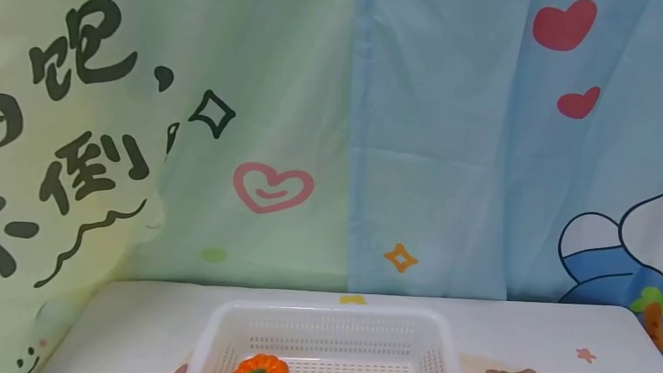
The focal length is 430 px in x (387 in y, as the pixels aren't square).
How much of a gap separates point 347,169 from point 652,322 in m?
0.65

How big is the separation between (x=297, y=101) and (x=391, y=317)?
37.8 cm

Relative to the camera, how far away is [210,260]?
801 mm

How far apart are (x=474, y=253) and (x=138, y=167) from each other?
0.53 m

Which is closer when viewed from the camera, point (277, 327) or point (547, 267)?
point (277, 327)

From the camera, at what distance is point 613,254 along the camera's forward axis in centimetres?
71.2

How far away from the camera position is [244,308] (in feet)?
2.12

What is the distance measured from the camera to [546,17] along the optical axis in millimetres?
507

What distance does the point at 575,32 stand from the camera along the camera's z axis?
20.20 inches

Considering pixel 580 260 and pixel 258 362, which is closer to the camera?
pixel 258 362

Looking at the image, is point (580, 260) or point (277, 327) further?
point (580, 260)

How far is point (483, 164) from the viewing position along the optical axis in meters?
0.58

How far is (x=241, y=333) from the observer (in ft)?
2.13

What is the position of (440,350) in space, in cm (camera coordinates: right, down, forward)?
(15.4, 26.1, 57.9)

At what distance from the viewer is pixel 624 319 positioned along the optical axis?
2.458 ft

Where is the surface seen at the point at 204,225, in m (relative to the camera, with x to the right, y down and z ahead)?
(-0.218, 0.076, 0.760)

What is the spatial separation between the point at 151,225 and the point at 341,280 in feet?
1.15

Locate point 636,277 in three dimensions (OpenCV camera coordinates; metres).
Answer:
(0.567, 0.188, 0.734)

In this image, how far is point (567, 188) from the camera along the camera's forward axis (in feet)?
2.15

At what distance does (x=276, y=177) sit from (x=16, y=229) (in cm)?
32.3

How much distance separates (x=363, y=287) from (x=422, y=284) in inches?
4.53
